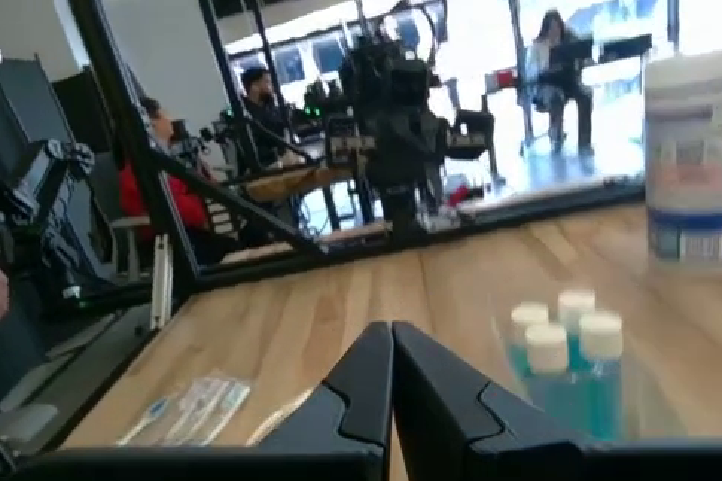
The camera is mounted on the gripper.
How wide is the white cap seen at (548, 352), for grasping purposes? Round it. Answer: About 2 cm.
Please give distance of the white-capped bottle seen at (578, 300) from the white cap seen at (548, 352). Round it. Answer: About 5 cm.
